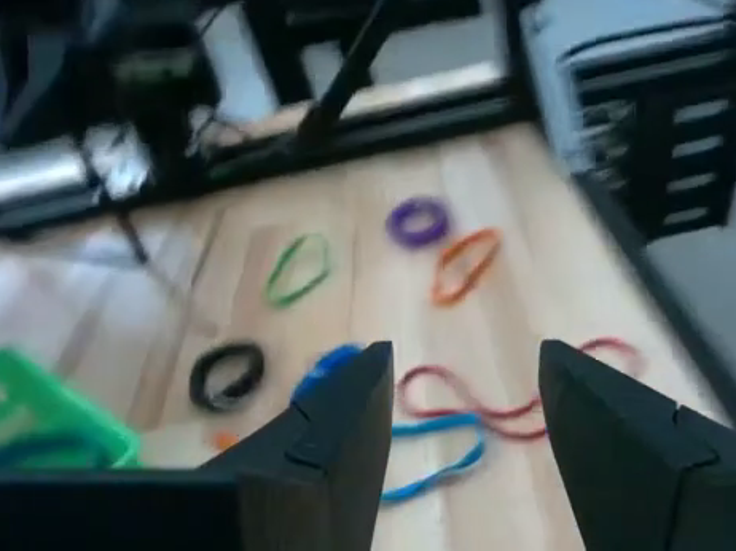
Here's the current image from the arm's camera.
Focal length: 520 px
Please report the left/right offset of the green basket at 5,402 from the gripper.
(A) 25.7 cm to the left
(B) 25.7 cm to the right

A

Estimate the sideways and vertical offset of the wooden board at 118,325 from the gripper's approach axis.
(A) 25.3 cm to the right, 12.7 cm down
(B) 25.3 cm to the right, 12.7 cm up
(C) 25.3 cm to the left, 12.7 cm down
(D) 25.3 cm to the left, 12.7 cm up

C

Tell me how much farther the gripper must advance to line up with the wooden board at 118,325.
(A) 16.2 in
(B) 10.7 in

B

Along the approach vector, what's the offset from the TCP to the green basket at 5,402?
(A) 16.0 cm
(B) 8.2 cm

A

